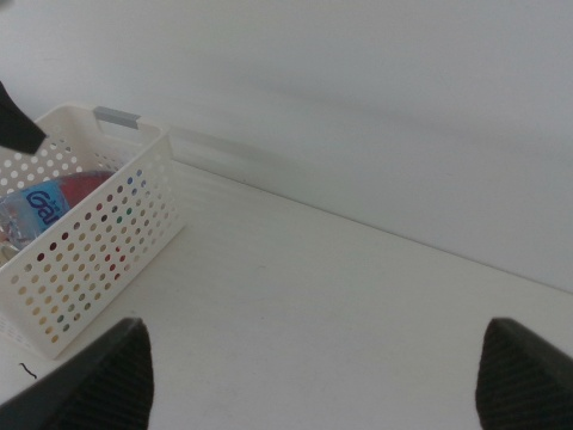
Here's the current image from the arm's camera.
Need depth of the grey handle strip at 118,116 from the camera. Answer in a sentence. From where the picture was taken, the grey handle strip at 118,116 is about 0.632 metres away.
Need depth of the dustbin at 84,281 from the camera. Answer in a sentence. From where the picture was taken, the dustbin at 84,281 is about 0.553 metres away.
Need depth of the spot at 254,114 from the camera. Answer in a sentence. From where the picture was taken, the spot at 254,114 is about 0.622 metres away.
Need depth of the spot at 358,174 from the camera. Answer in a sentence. From where the picture was taken, the spot at 358,174 is about 0.593 metres away.
